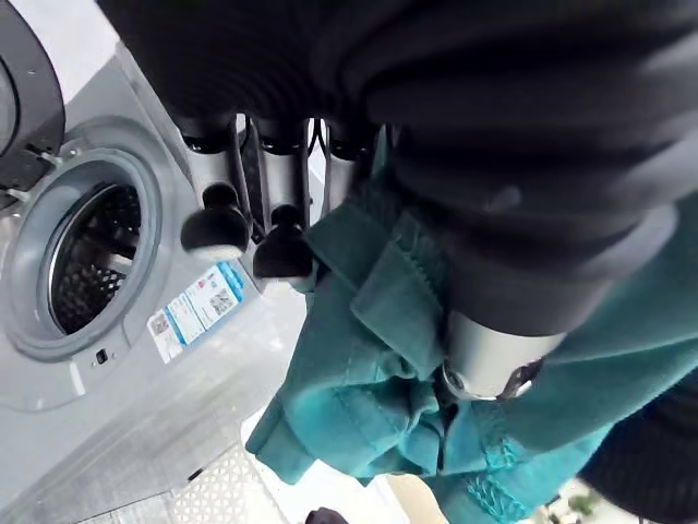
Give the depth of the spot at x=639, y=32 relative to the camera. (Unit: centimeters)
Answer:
3.7 centimeters
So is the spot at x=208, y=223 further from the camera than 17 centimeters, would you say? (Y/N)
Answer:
N
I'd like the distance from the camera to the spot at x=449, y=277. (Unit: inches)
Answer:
2.8 inches
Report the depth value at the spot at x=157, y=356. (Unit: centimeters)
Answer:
37.0 centimeters
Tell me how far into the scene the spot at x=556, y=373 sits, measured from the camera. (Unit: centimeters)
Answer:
10.4 centimeters
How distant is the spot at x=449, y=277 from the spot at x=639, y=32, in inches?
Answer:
1.9 inches
